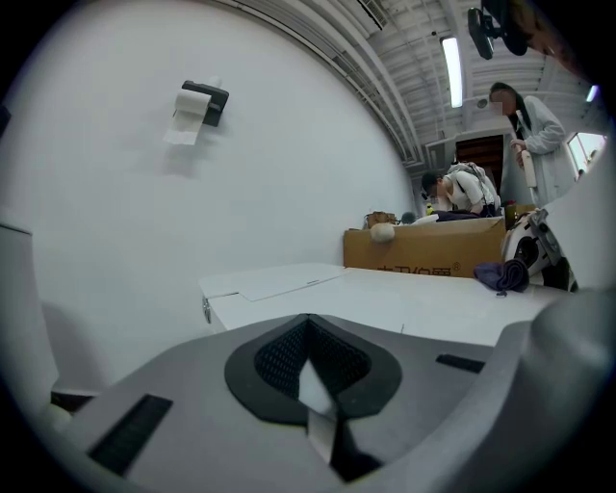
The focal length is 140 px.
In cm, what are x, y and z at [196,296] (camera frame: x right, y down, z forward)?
(-35.8, 16.5, 38.3)

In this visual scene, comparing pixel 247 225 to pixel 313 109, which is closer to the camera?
pixel 247 225

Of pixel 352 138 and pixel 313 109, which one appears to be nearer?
pixel 313 109

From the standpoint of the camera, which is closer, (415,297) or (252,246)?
(415,297)

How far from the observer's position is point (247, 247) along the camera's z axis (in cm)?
50.4

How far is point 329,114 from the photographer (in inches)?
34.39

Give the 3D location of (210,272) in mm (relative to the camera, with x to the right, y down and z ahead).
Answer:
(-321, 90, 417)

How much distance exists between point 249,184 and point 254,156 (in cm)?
12.9

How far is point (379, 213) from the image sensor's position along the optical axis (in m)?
1.011

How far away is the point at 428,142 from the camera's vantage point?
207.9 cm

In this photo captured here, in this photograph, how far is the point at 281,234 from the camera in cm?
60.0

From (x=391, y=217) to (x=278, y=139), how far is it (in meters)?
0.936

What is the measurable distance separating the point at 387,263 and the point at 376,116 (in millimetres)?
2437

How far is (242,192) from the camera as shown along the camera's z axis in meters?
0.490

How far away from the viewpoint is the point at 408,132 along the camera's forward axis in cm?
207.5

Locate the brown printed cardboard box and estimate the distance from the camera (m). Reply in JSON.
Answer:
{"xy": [423, 253], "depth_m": 0.538}

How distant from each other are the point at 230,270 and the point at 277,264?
0.616 feet

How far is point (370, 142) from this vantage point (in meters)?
1.305
